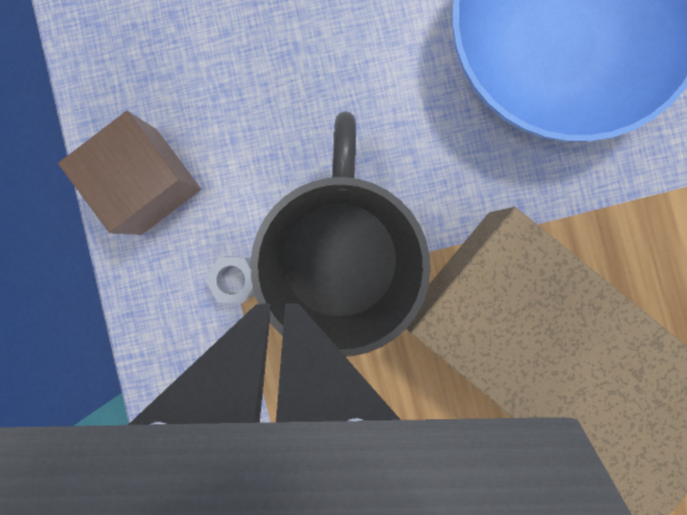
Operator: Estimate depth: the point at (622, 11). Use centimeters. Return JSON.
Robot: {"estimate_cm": 30.1}
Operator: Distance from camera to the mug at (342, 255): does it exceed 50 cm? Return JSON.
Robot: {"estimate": false}
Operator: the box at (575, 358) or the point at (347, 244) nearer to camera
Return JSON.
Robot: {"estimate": "box at (575, 358)"}
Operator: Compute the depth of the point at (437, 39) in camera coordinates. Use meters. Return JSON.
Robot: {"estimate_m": 0.309}
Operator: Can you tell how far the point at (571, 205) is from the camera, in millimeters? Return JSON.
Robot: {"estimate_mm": 312}
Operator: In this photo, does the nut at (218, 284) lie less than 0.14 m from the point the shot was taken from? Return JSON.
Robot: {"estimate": false}
